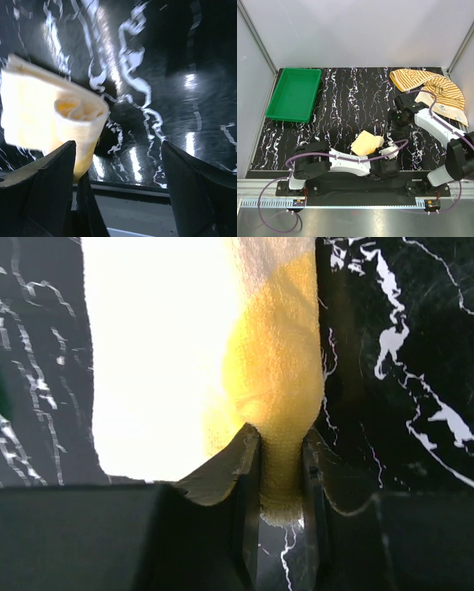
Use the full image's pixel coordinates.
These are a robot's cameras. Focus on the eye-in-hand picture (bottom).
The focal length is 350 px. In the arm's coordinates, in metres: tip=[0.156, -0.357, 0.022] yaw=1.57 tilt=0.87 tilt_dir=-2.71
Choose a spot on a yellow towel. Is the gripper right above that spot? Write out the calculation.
Yellow towel: pixel (268, 347)
Spot straight below the gripper: (297, 426)
Gap right in the image: about 0.009 m (measured in the arm's xy plane; from this camera angle, the point appears left of the landing spot)
Gap up in the image: about 0.035 m
Image right, in the arm's axes = (cos(yaw), sin(yaw)) = (cos(1.57), sin(1.57)) = (0.001, 1.000)
Image up, in the arm's axes = (-sin(yaw), cos(yaw)) = (-1.000, 0.001)
Move = gap right * image right + gap up * image up = 0.009 * (0.001, 1.000) + 0.035 * (-1.000, 0.001) = (-0.035, 0.009) m
Goal = tip + move = (0.156, -0.357) + (-0.035, 0.009) = (0.121, -0.348) m
Length of the move = sqrt((-0.035)^2 + 0.009^2) = 0.036 m
Lined up (within 0.02 m)? 0.036 >= 0.02, so no
